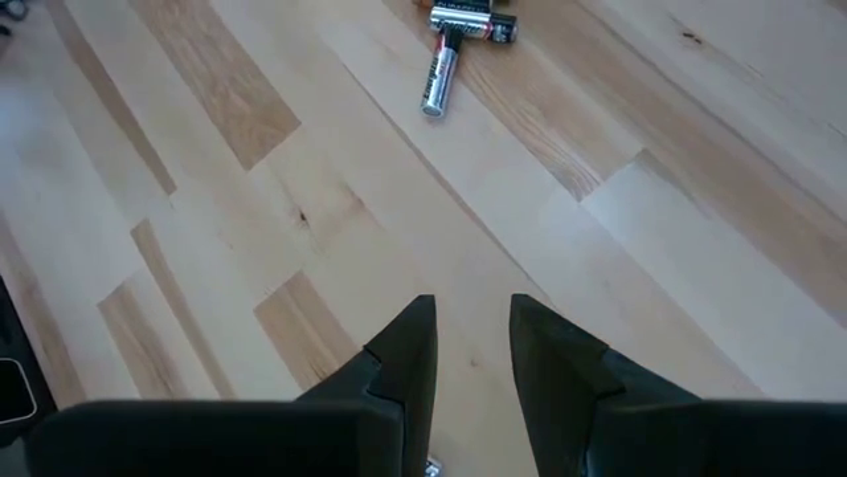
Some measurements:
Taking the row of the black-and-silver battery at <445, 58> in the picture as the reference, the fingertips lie below it.
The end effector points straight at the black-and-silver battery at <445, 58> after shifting 2 millimetres to the left and 68 millimetres up.
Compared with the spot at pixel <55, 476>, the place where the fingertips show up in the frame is higher.
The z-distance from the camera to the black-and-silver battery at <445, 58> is 237 millimetres.
